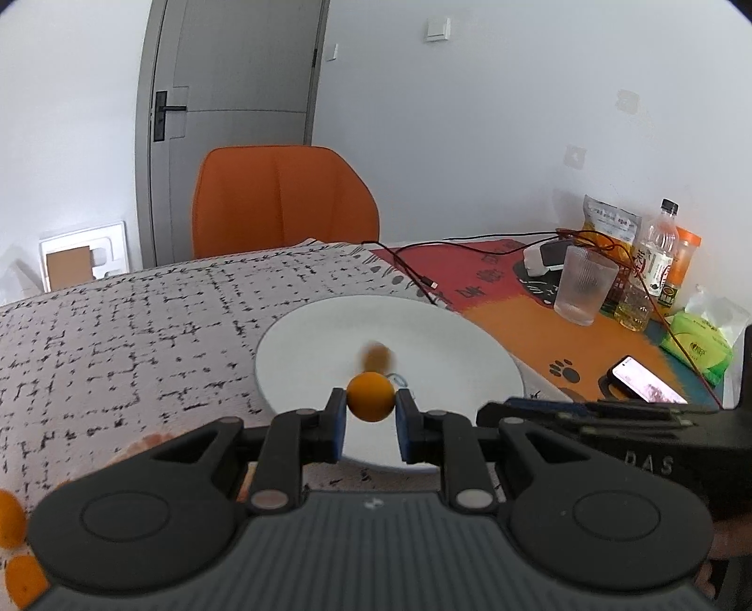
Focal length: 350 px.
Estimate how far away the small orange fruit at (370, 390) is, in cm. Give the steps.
Actual size ≈ 2.0 cm
Endpoints: (370, 372), (370, 421)
Apparent size = 421 - 372 = 49 px
Distance = focal length × actual size / apparent size = 350 × 2.0 / 49 = 14.3 cm
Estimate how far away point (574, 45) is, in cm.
55.0
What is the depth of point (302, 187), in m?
0.798
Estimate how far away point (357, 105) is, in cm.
127.3
